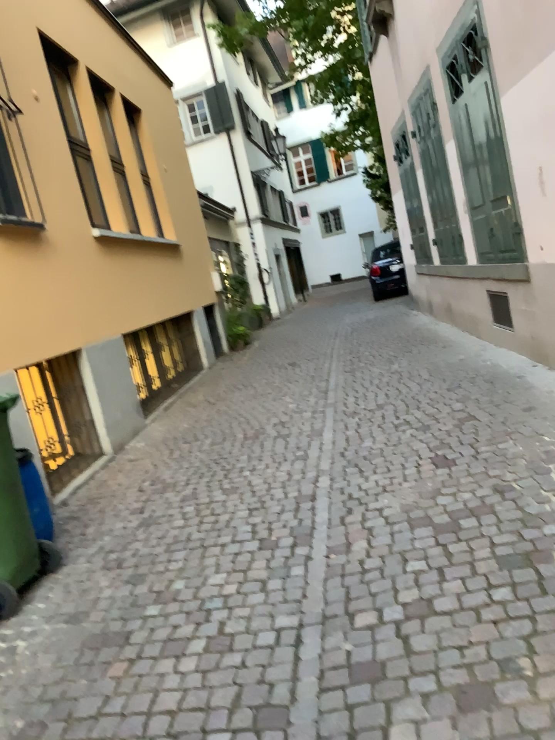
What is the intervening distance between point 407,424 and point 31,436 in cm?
262

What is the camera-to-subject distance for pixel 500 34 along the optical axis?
419 cm

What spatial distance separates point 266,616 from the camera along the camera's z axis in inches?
98.2

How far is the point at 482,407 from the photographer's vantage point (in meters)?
4.52

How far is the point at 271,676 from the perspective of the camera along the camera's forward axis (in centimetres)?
212

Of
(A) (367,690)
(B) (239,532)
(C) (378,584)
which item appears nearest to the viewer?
(A) (367,690)

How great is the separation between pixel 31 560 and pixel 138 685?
1217 mm

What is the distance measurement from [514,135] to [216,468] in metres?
3.27

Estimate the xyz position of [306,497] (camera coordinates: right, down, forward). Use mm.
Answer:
(180, 805, 3670)

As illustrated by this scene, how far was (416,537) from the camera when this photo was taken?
283 cm

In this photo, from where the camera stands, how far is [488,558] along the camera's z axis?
2498mm

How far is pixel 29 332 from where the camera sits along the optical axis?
4.61m

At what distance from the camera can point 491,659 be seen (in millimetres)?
1935

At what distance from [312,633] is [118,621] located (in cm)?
90

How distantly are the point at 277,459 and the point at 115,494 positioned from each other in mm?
1186

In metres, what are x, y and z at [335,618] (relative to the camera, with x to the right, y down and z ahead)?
(0.23, 0.99, 2.37)

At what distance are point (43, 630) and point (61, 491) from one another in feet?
7.09

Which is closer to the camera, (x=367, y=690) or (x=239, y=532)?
(x=367, y=690)

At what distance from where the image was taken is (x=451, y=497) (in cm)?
315

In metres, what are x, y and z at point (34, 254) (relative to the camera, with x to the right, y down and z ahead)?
(-1.88, -0.84, 4.80)

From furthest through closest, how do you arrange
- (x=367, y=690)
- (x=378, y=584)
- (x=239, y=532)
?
(x=239, y=532)
(x=378, y=584)
(x=367, y=690)
